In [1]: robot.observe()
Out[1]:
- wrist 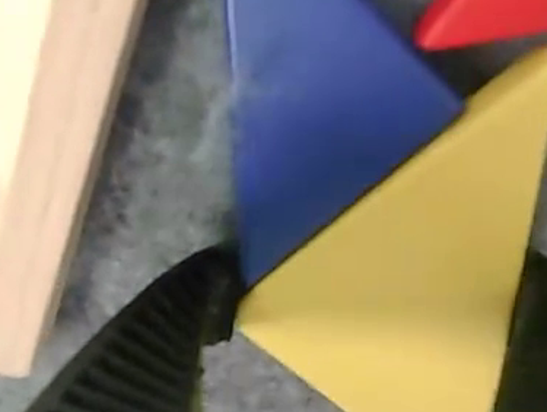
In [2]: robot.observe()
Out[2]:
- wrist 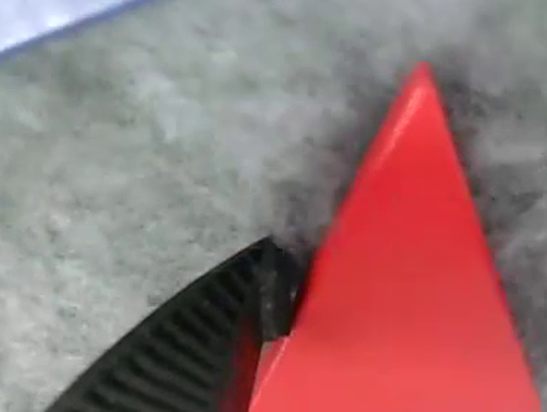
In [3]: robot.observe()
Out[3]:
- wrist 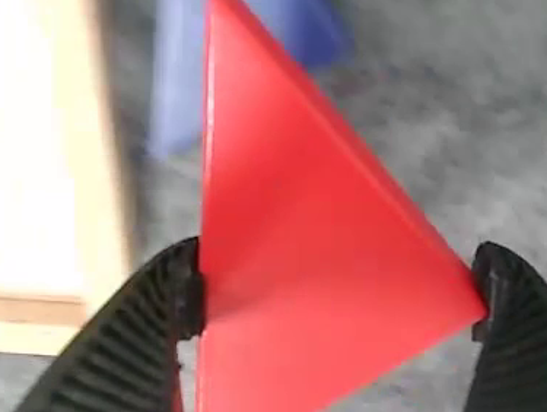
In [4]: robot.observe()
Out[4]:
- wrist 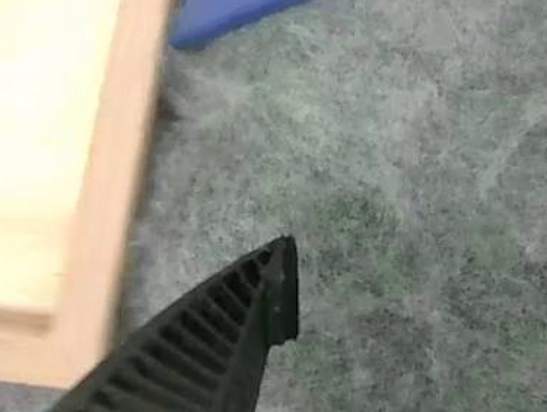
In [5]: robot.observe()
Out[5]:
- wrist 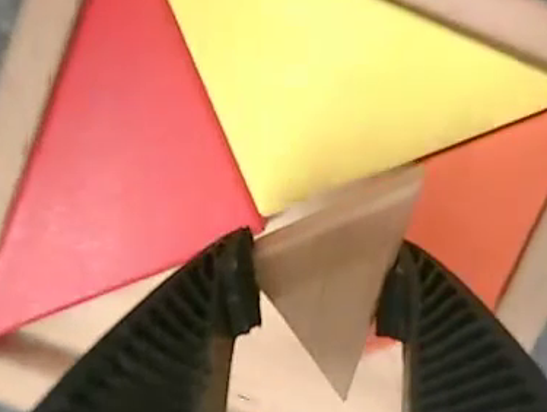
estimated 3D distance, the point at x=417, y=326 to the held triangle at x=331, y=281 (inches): 0.9
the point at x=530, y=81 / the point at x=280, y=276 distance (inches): 2.5
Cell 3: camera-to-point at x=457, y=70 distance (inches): 5.0
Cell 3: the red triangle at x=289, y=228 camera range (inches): 4.2
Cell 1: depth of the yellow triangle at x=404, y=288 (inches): 4.2
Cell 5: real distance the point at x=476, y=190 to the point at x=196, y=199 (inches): 2.3
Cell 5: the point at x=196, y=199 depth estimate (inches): 5.5
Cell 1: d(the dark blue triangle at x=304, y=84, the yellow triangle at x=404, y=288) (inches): 1.5
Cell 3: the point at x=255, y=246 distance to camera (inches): 4.3
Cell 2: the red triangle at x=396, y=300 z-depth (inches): 4.4
